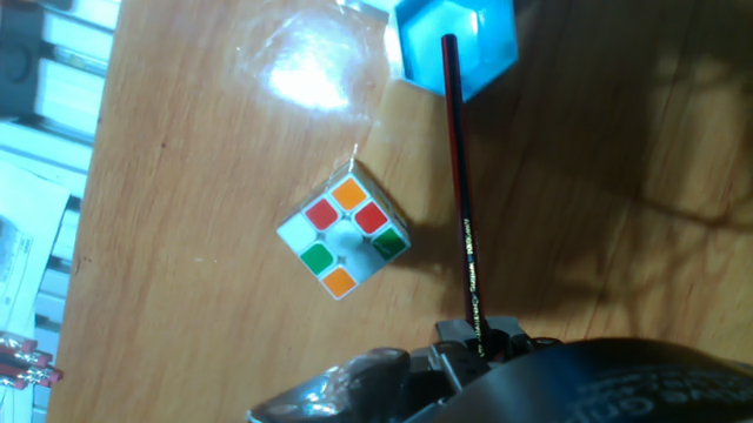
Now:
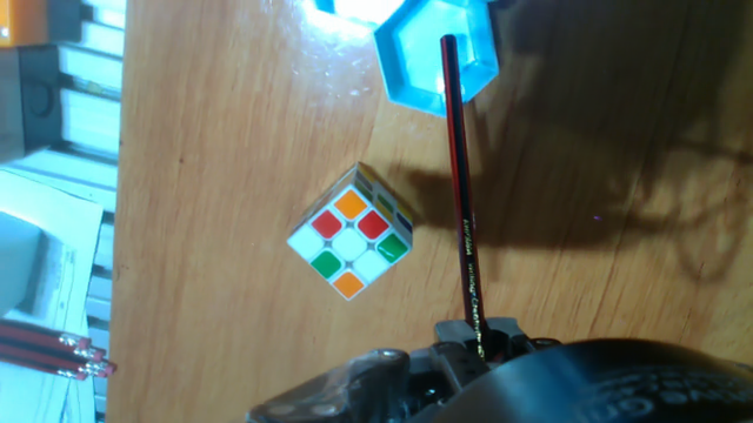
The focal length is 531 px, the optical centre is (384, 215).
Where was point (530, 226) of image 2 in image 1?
[524, 237]
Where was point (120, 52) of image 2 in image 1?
[112, 24]
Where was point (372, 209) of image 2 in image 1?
[371, 201]
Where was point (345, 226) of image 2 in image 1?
[341, 217]
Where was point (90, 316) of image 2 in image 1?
[38, 315]
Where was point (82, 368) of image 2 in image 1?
[23, 375]
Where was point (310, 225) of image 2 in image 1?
[303, 214]
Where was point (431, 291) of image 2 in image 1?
[419, 302]
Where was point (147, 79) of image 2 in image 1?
[137, 54]
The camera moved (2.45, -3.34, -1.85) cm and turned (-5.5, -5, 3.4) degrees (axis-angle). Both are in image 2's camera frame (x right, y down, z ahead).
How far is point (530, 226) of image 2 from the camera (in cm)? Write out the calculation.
In image 1: (524, 237)
Lens distortion: small
Without the rotation = (524, 237) rotated by (5.5, 5, -3.4) degrees = (575, 176)
Parallax in y = 176 − 226 = -50 px
Pixels from centre = 176 − 215 = -39 px
Depth = (focal length × move down − pixels from centre × move ahead) / parallax = (531 × (-3.34) − (-39) × (-1.85)) / (-50) = (-1773.54 − 72.15) / (-50) = -1845.69 / (-50) = 36.9 cm
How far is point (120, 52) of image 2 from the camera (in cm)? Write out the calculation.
In image 1: (112, 24)
Lens distortion: small
Without the rotation = (112, 24) rotated by (5.5, 5, -3.4) degrees = (147, -11)
Parallax in y = -11 − 52 = -63 px
Pixels from centre = -11 − 215 = -226 px
Depth = (focal length × move down − pixels from centre × move ahead) / parallax = (531 × (-3.34) − (-226) × (-1.85)) / (-63) = (-1773.54 − 418.1) / (-63) = -2191.64 / (-63) = 34.8 cm
